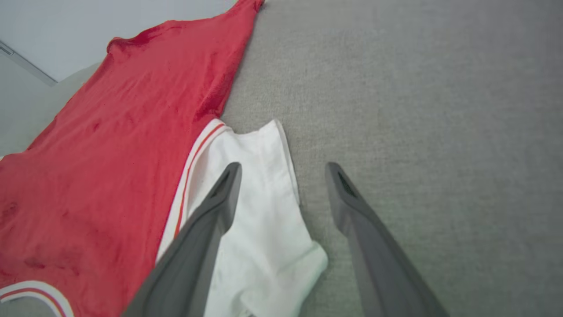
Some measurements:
The spot at (78, 110): how much farther than the spot at (281, 198)? Report lengths in centimetres. A rough figure will do. 17 centimeters
What distance separates the spot at (386, 88) from the camera? Report lengths in centimetres. A rough figure will do. 16 centimeters
From the viewpoint of this shot, is the spot at (314, 23) under 50 centimeters away? Yes or no? Yes
Tell me the distance from the viewpoint to the spot at (129, 266). Report lengths in centimetres. A rough figure will do. 15 centimeters
Does the spot at (314, 68) or the spot at (172, 50) sit farther from the camera? The spot at (172, 50)
How far apart are the spot at (172, 50) and the spot at (129, 266) in real space, point to point? Report lengths in centimetres. A rough figure will do. 29 centimeters
Checking: how far is the spot at (386, 88) from the spot at (281, 198)? Report lengths in centimetres. A rough figure will do. 11 centimeters
